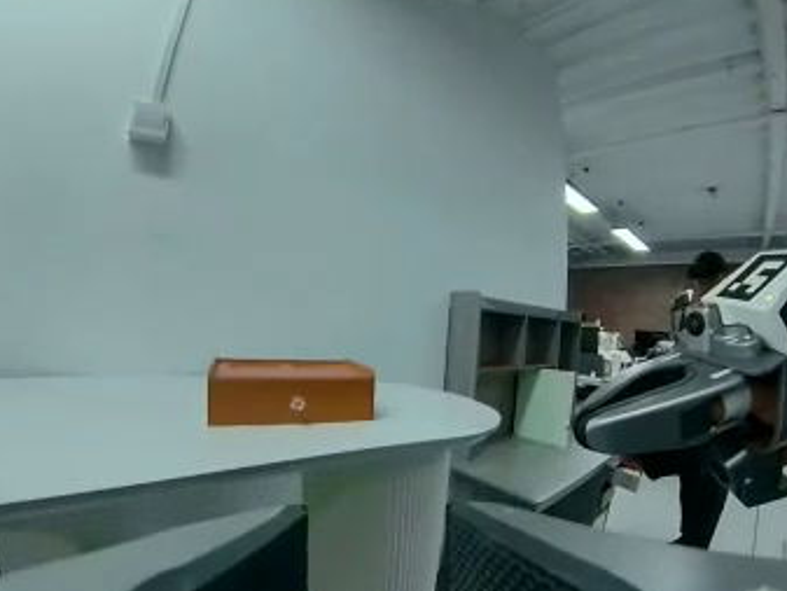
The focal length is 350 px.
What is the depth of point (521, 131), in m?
1.46
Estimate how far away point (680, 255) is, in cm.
425.2
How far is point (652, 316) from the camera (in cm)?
468.3
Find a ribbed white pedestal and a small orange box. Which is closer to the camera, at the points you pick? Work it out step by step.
Ribbed white pedestal: pixel (377, 522), depth ≈ 53.4 cm
Small orange box: pixel (248, 388), depth ≈ 45.9 cm
Compare the depths: 45.9 < 53.4
Answer: small orange box
